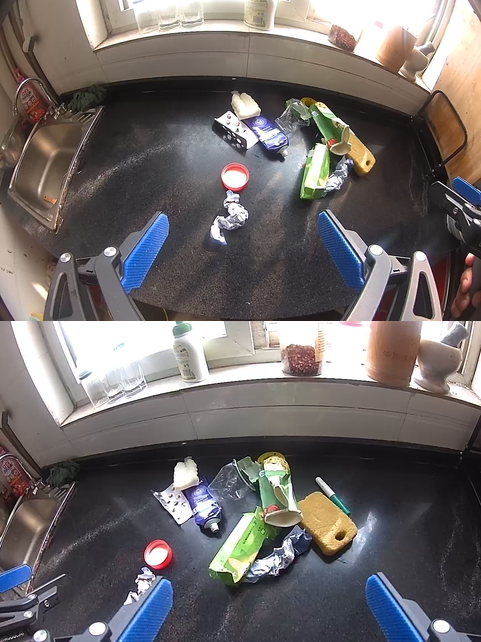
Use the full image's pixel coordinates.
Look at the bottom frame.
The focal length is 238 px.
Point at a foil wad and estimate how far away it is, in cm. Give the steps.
Pixel: (280, 558)
Opposite edges: (250, 583), (308, 533)
Apparent span = sqrt((308 - 250)^2 + (583 - 533)^2) = 77 px
Actual span: about 11.4 cm
Distance = focal length * actual span / apparent span = 238 * 11.4 / 77 = 35.2 cm
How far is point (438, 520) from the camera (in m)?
0.37
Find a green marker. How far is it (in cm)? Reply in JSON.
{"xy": [332, 496], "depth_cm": 41.1}
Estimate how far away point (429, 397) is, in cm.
34.1
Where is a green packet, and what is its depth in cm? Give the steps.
Pixel: (243, 550)
Opposite edges: (228, 536), (256, 557)
Apparent span = sqrt((256 - 228)^2 + (557 - 536)^2) = 35 px
Actual span: about 5.0 cm
Distance = focal length * actual span / apparent span = 238 * 5.0 / 35 = 34.0 cm
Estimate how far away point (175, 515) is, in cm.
43.5
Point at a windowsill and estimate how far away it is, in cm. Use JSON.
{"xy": [242, 373], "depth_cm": 40.1}
